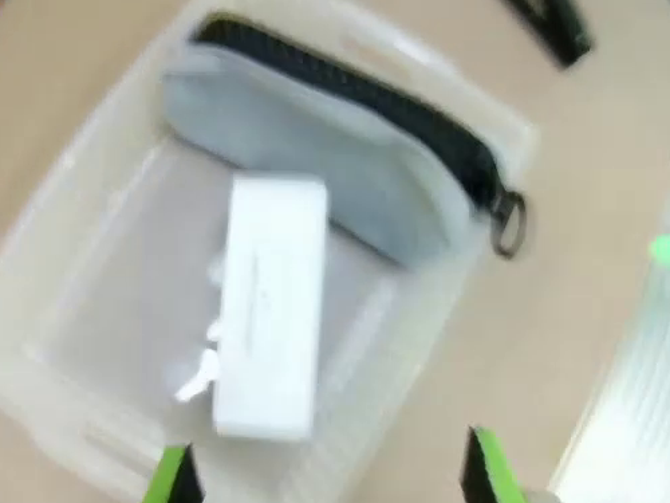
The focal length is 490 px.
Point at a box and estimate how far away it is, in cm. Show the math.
Location: (270, 306)
Edges: (242, 438), (265, 175)
Apparent size = sqrt((265 - 242)^2 + (438 - 175)^2) = 264 px
Actual size: about 13.3 cm
Distance from the camera = focal length * actual size / apparent size = 490 * 13.3 / 264 = 24.7 cm
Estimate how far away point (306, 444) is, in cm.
30.1
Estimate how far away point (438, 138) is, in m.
0.221
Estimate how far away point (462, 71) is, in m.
0.345
